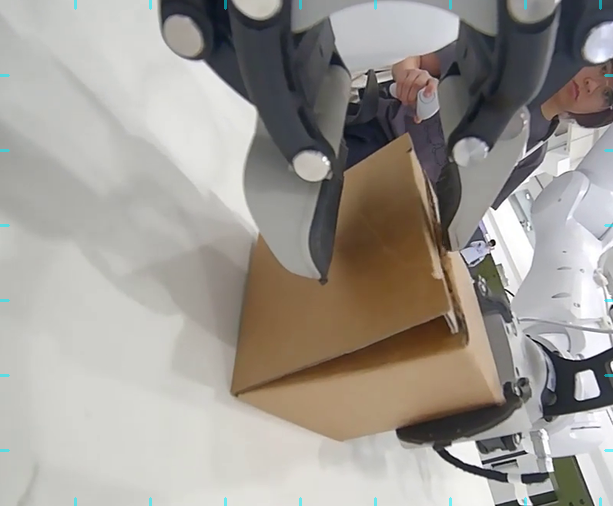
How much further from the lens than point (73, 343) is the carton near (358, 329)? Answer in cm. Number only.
2.4
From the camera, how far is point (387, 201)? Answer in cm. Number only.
12.9
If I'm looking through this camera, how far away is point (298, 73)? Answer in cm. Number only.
6.9
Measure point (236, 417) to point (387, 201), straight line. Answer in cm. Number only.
8.8
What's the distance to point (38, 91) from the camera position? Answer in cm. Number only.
10.1
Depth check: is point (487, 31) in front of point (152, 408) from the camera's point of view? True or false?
True
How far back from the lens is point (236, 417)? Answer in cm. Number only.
12.1
